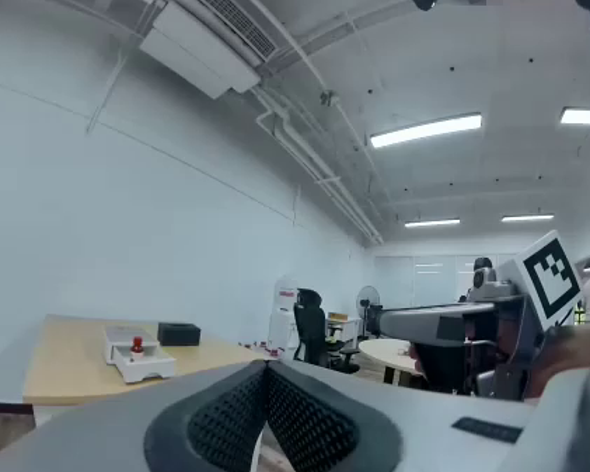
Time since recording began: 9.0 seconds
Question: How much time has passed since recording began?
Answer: 9.0 seconds have passed since recording began.

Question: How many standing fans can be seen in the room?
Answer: one

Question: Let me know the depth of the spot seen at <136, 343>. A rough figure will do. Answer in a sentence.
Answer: The distance between the lens and the spot seen at <136, 343> is 0.5 m.

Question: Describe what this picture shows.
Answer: A wide-angle view of a white-walled room with a gripper in front, a wooden table holding a white drawer unit and a black box, an office chair, a round table and robotic equipment on the right.

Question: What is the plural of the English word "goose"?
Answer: The plural of "goose" is "geese".

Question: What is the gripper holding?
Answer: nothing

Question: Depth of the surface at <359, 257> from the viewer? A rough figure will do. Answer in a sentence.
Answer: The depth of the surface at <359, 257> is 5.4 m.

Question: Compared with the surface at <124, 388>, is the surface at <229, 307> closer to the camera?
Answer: no

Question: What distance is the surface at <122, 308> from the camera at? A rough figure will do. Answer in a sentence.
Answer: The distance between the camera and the surface at <122, 308> comes out to 1.1 m.

